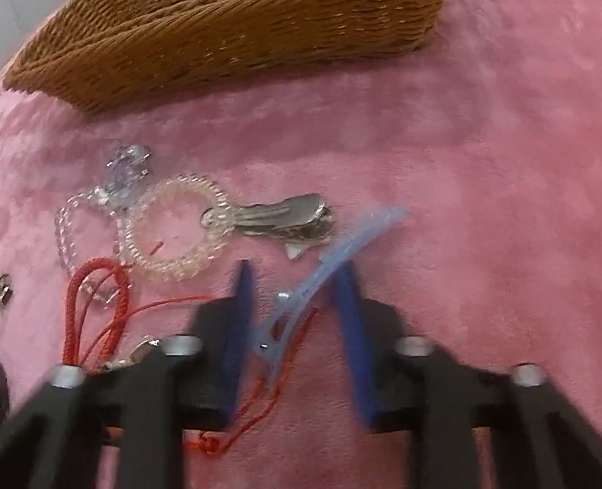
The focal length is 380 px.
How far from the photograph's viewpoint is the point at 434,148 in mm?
144

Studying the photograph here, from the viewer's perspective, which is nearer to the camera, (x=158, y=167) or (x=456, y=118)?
(x=456, y=118)

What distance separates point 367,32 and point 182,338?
0.512ft

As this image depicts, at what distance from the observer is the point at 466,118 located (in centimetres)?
14.7

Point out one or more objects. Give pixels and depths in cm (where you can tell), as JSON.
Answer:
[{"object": "red cord", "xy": [102, 306]}, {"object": "wicker basket", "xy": [250, 8], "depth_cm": 13.2}, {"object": "clear bead bracelet", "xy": [175, 231]}, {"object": "silver clip", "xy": [286, 216], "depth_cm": 13.6}, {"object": "light blue hair clip", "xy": [337, 257], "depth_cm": 12.6}]

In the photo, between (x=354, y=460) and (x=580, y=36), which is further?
(x=580, y=36)

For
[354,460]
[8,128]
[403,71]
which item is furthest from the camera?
[8,128]

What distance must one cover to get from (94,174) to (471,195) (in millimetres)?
187

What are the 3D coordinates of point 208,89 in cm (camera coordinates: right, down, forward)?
(-5.3, -8.6, 19.8)

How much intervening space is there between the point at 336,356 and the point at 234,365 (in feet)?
0.137

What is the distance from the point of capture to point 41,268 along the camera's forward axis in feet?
0.523

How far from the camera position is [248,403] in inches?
4.39

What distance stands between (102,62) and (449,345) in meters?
0.195

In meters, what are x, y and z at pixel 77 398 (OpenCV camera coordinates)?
(-0.042, 0.032, 0.061)

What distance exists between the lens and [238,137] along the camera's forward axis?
0.564 ft

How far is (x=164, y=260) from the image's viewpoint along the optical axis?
14.5 centimetres

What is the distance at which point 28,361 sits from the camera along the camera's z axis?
134mm

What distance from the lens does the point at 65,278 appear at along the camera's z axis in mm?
153
